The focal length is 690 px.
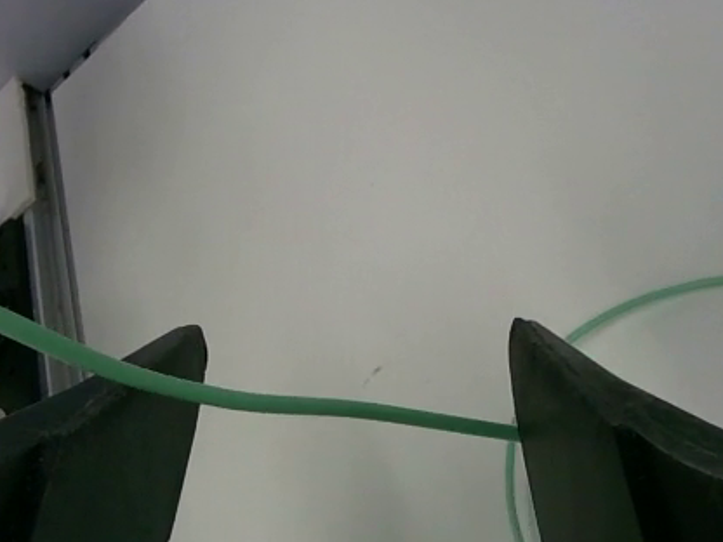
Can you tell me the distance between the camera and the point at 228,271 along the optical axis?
0.417 metres

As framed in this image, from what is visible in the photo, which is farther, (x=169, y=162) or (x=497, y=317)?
(x=169, y=162)

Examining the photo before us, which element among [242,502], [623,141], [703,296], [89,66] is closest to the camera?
[703,296]

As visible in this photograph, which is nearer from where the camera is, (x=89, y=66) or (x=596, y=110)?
(x=596, y=110)

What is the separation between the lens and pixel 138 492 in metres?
0.109

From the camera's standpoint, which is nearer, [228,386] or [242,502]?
[242,502]

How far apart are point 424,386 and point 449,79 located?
0.168 metres

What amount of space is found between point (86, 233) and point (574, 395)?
487 mm

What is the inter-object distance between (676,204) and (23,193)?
20.42 inches

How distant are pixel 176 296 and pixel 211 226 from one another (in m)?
0.049

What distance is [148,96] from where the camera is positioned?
54.2 cm

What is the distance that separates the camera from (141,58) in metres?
0.569

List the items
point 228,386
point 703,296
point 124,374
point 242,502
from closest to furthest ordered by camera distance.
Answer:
point 124,374 < point 703,296 < point 242,502 < point 228,386

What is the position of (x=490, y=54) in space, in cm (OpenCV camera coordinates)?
(6.9, -11.5, 36.0)

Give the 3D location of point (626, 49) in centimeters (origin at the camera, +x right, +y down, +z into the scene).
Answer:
(12.4, -10.4, 31.4)

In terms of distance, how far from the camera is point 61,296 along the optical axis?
505mm

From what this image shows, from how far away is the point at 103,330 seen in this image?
1.529 ft

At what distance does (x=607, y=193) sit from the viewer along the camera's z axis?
0.971 feet

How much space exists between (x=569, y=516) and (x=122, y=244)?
0.439m

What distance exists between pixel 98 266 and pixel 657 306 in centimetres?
38.2

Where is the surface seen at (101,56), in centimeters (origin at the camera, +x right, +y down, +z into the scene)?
(-23.2, -19.2, 61.1)

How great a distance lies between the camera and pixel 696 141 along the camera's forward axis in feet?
0.922

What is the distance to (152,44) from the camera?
568mm
